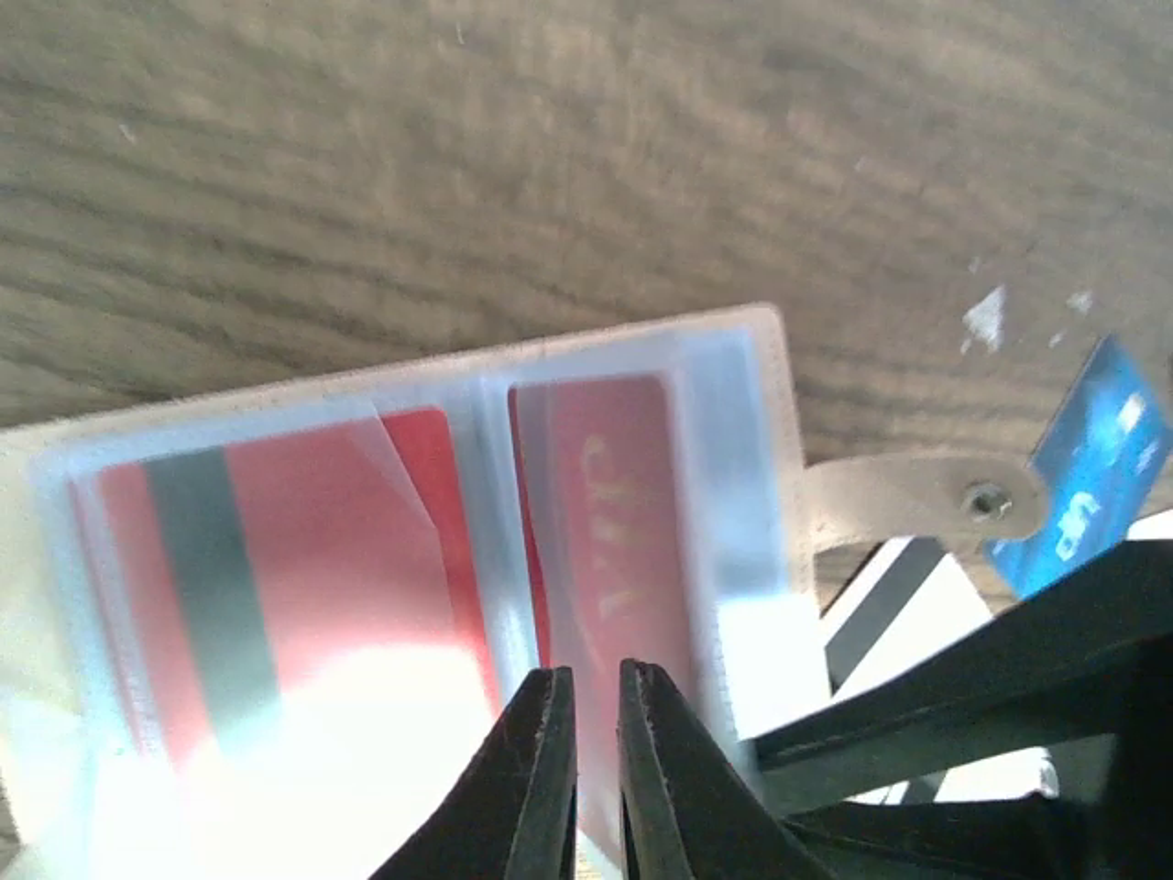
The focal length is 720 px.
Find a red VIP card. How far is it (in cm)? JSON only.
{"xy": [283, 558], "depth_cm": 12.1}
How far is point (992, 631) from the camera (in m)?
0.102
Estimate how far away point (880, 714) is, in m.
0.100
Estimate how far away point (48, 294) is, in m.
0.113
